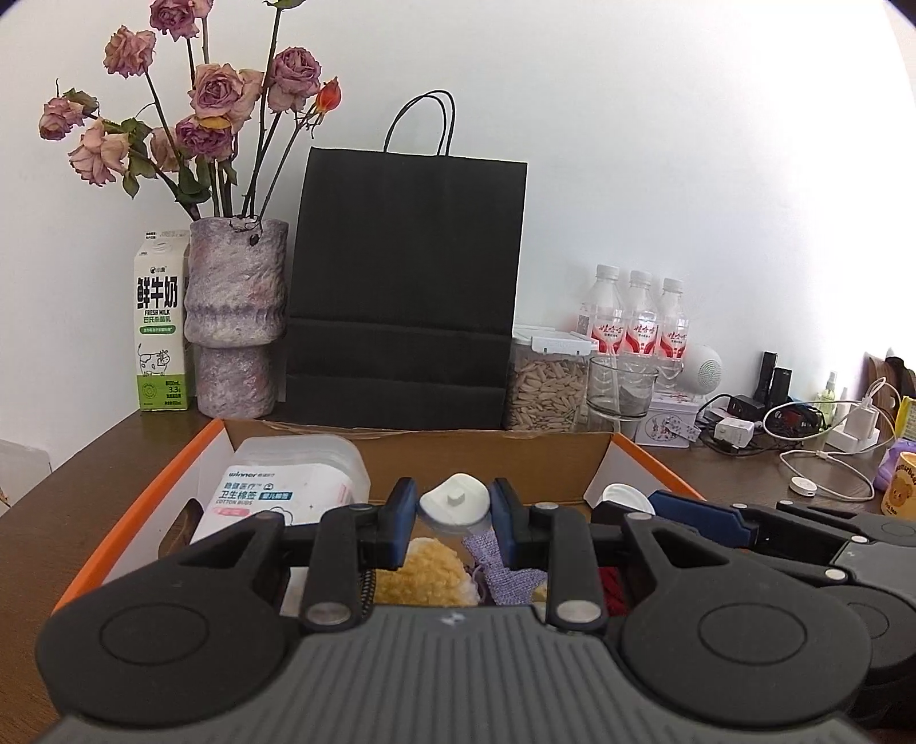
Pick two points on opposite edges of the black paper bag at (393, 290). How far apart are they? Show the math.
True size ≈ 24.9 cm
Opposite edges: (290, 281), (514, 302)
Size in pixels = √((514 − 290)² + (302 − 281)²) = 225 px
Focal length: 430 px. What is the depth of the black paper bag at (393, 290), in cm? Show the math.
Depth = focal length × true size ÷ size in pixels = 430 × 24.9 ÷ 225 = 47.6 cm
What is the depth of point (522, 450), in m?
0.337
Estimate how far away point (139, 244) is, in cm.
48.3
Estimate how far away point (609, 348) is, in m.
0.550
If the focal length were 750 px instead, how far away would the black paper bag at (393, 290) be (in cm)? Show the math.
Depth = focal length × true size ÷ size in pixels = 750 × 24.9 ÷ 225 = 83.0 cm
